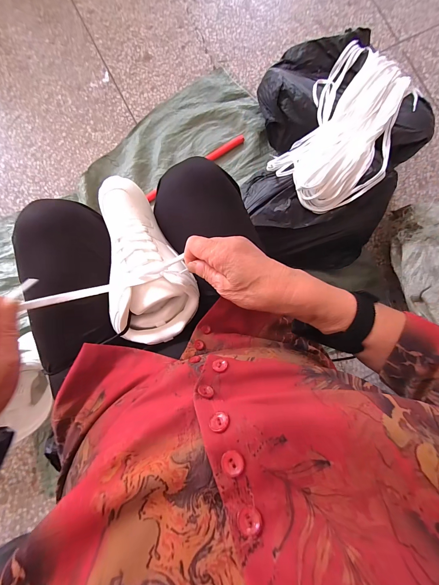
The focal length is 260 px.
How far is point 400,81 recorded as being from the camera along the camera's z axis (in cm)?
68.7

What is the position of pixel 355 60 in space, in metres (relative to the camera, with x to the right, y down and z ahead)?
(0.367, -0.629, 0.702)

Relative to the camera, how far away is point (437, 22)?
3.030 feet

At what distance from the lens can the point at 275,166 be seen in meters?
0.689

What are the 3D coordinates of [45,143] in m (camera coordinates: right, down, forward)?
(-0.554, -0.476, 0.825)

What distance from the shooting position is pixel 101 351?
0.320 metres

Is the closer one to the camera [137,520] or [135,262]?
[137,520]

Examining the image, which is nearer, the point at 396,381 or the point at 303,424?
the point at 303,424

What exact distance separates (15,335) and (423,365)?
38.9cm

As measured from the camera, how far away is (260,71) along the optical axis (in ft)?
2.887

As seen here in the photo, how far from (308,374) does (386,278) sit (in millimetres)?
827

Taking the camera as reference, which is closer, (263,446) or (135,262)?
(263,446)

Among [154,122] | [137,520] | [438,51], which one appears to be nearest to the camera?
[137,520]

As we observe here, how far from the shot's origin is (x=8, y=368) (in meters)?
0.240

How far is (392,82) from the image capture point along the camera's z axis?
685 mm

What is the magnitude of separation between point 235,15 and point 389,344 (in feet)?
3.935

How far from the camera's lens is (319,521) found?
0.132m

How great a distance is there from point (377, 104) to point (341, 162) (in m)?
0.232

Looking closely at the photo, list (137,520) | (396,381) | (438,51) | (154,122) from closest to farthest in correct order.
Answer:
(137,520) < (396,381) < (154,122) < (438,51)

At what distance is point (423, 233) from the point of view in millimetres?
673

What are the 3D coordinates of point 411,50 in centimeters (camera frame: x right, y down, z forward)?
(68.3, -86.2, 92.3)

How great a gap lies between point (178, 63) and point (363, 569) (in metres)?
1.180
